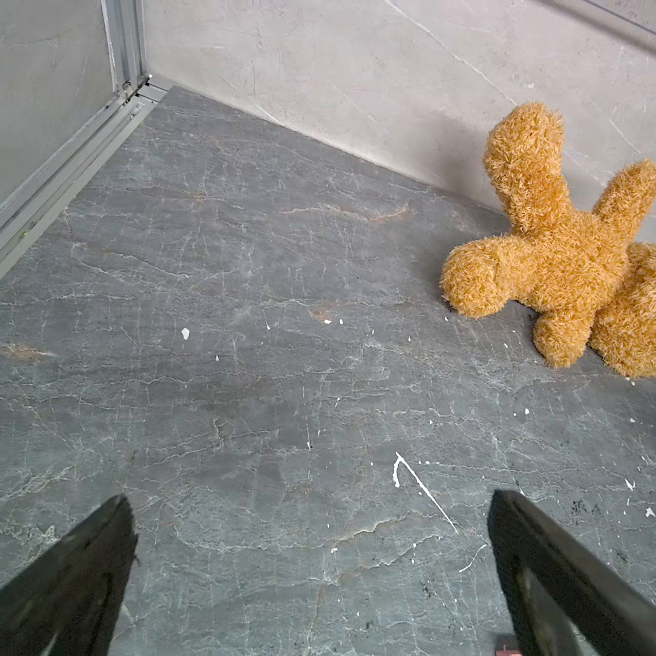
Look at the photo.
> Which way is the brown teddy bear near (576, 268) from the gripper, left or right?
right
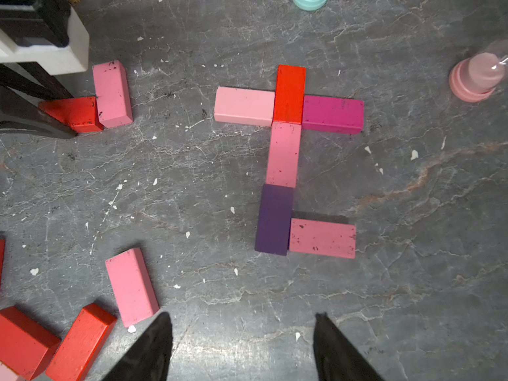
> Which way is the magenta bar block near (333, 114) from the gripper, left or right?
right
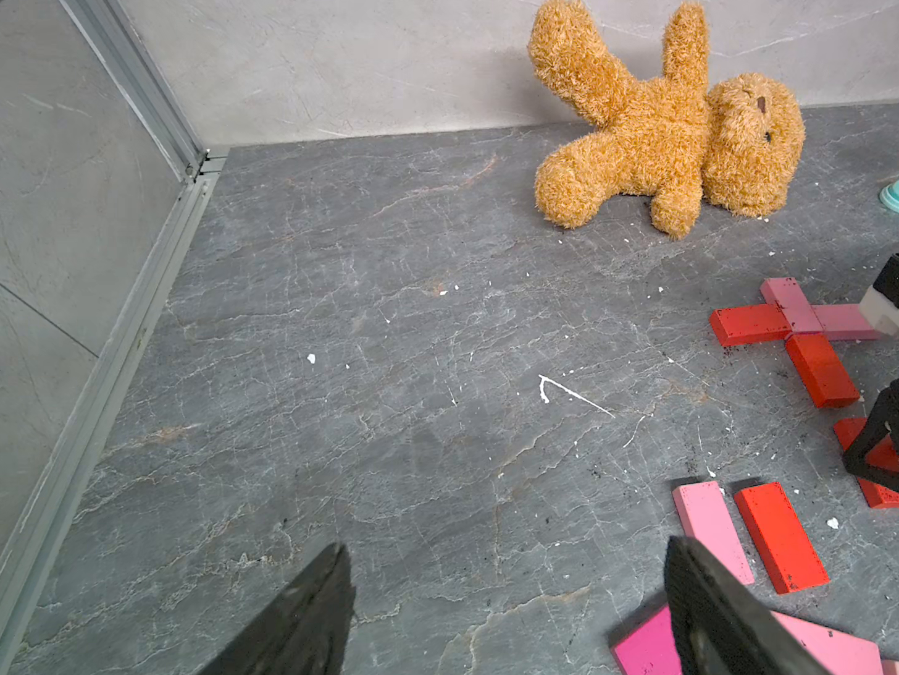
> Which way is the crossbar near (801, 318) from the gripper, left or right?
right
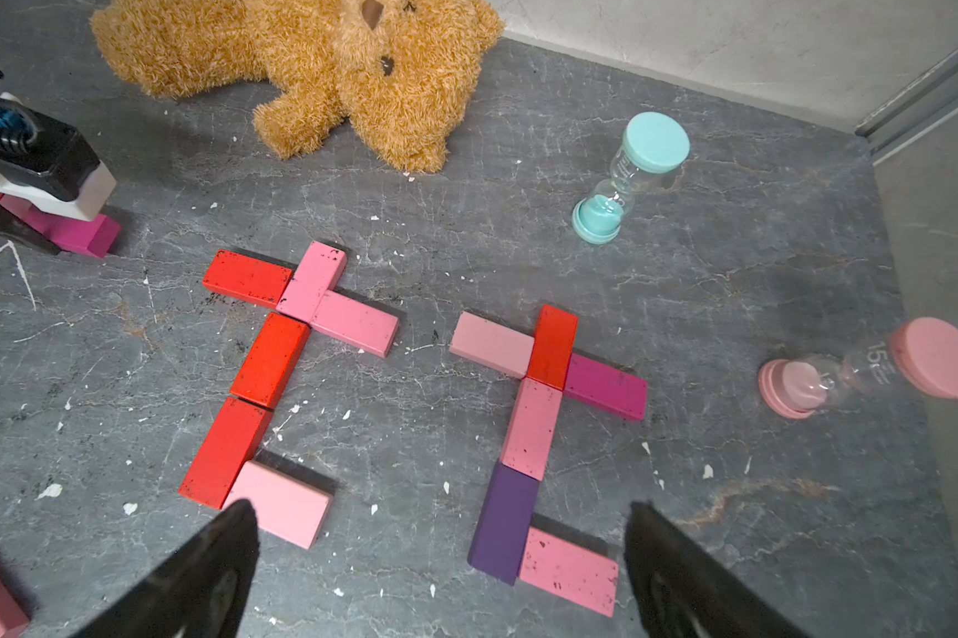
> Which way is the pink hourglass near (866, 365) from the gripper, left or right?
right
